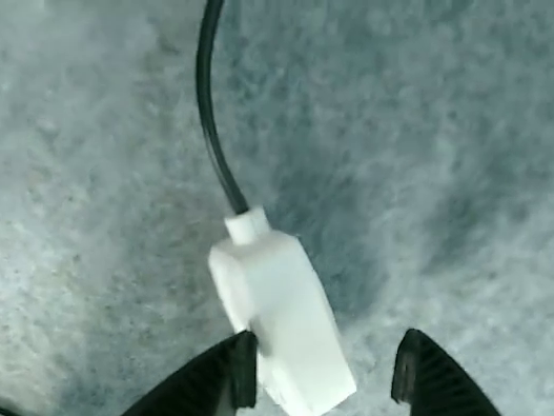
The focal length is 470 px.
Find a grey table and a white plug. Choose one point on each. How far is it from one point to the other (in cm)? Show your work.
Grey table: pixel (490, 159), depth ≈ 12.7 cm
White plug: pixel (280, 315), depth ≈ 11.4 cm
Gap in the image plane ≈ 6.9 cm
Depth gap = 12.7 − 11.4 = 1.3 cm
Total distance = √(gap in the image plane² + depth gap²) = √(6.9² + 1.3²) = 7.0 cm
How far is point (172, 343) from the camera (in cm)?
15.0
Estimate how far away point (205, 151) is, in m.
0.125
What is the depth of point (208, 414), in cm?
9.4
